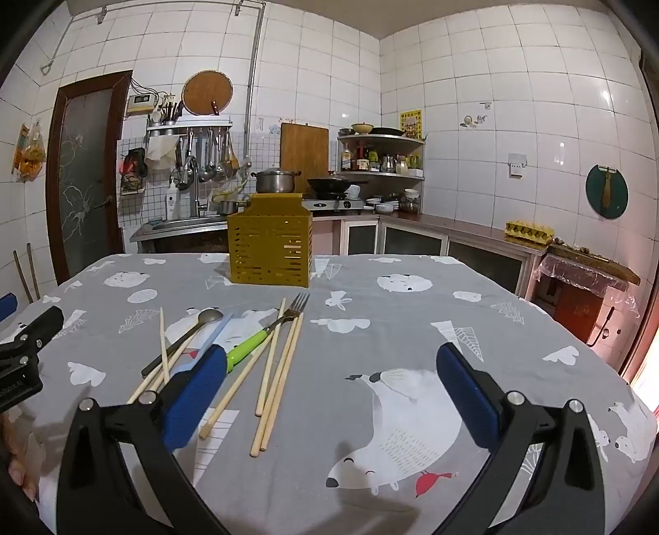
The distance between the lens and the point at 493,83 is 119.7 cm.
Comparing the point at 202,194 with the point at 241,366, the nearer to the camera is the point at 241,366.
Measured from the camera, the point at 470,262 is 124.8 cm away.
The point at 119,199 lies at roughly 118.9 cm from the camera.
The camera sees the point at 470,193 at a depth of 164.6 cm.
